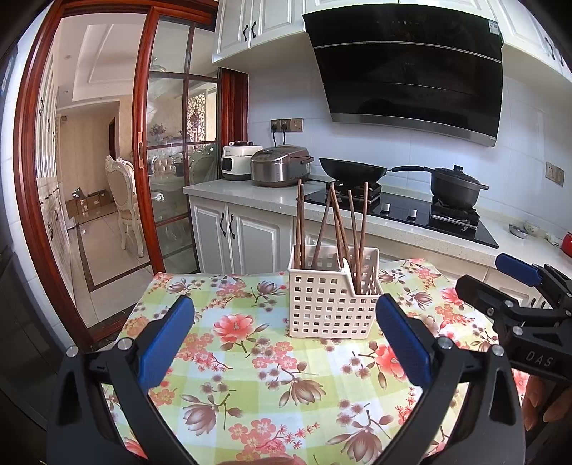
**Question:** For this image, determine the depth of the surface at column 246, row 134. (Unit: metres)
**Answer:** 1.56

**Question:** Could you estimate how far the surface at column 187, row 148 is from the camera? (Unit: metres)
**Answer:** 1.35

**Question:** If I'm looking through this camera, how far away is the surface at column 100, row 184? (Unit: metres)
**Answer:** 3.97

